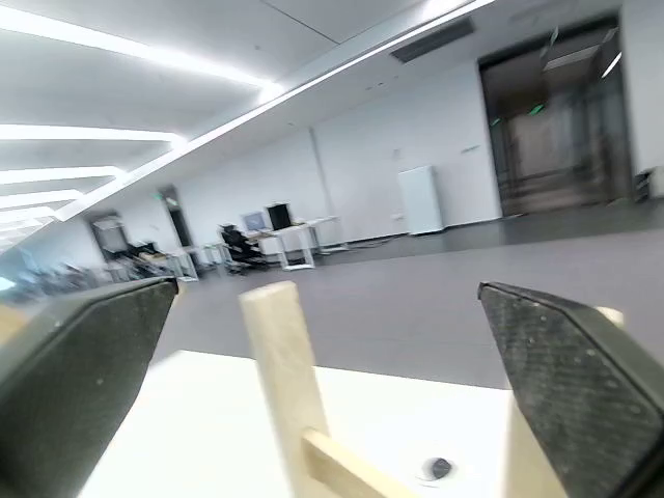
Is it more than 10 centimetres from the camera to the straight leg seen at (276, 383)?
yes

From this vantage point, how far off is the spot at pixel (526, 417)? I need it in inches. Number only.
2.9

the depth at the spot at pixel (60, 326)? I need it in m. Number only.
0.056

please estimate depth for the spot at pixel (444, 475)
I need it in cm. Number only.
29.9

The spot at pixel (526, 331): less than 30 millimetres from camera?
no

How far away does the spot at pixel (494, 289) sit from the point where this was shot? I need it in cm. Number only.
8.5

